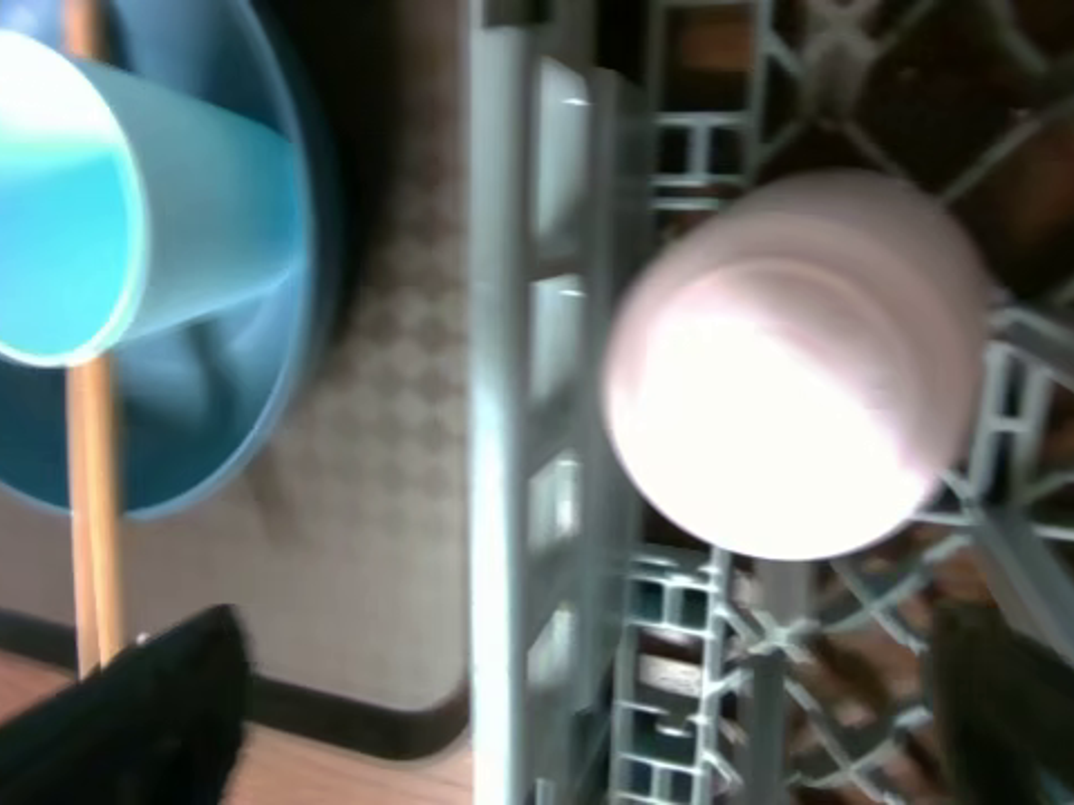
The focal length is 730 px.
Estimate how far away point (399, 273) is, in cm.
24.0
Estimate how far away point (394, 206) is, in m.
0.235
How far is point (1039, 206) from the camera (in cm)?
17.9
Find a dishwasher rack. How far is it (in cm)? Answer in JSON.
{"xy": [607, 727], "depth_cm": 23.6}
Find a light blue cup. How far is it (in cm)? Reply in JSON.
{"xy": [95, 211], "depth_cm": 20.5}
